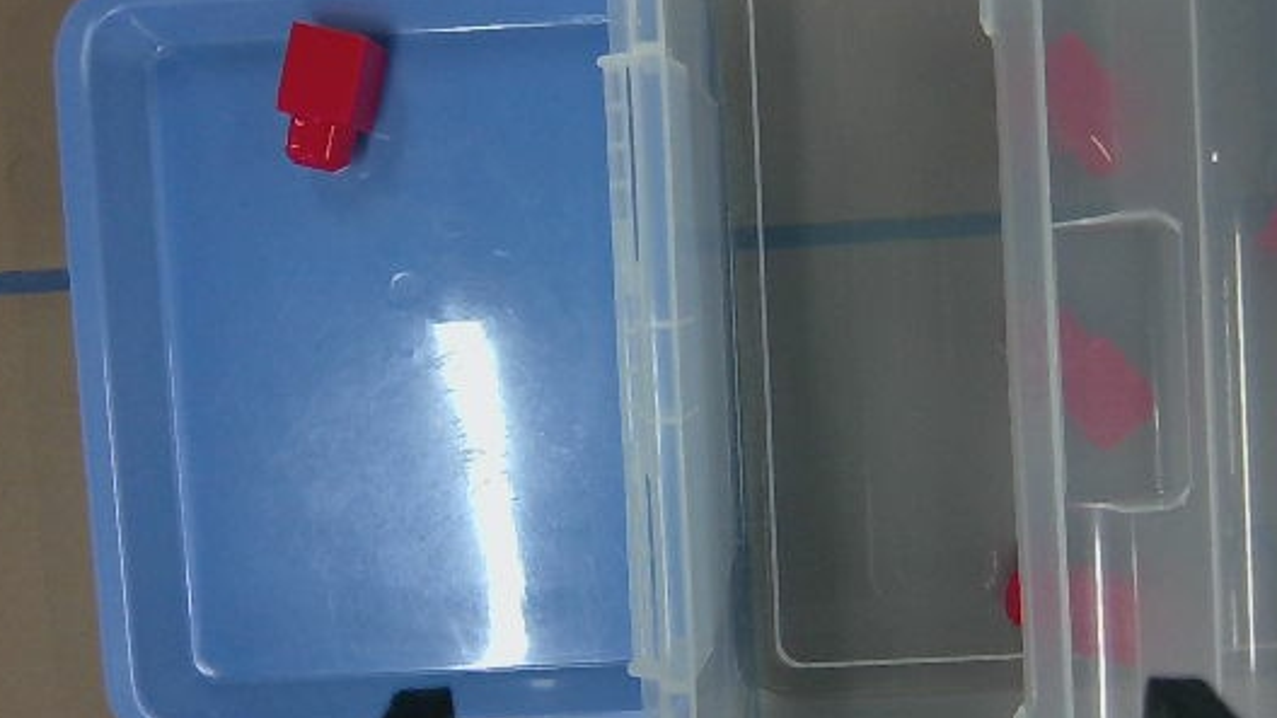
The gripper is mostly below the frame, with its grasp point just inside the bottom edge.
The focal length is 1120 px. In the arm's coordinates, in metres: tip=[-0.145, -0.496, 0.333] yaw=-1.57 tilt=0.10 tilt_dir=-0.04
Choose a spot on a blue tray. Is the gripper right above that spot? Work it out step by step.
Blue tray: at (351, 371)
Going straight down, the gripper lands at: (738, 423)
Error right in the picture: about -0.171 m
Error up in the picture: about 0.026 m
Picture right, in the arm's axes = (cos(yaw), sin(yaw)) = (cos(-1.57), sin(-1.57)) = (0.001, -1.000)
Picture up, in the arm's axes = (-sin(yaw), cos(yaw)) = (1.000, 0.001)
Move = error right * picture right + error up * picture up = -0.171 * (0.001, -1.000) + 0.026 * (1.000, 0.001) = (0.026, 0.171) m
New position = tip + move = (-0.145, -0.496) + (0.026, 0.171) = (-0.119, -0.325) m
Length of the move = sqrt(0.026^2 + 0.171^2) = 0.173 m
Lined up (within 0.02 m)? 0.173 >= 0.02, so no
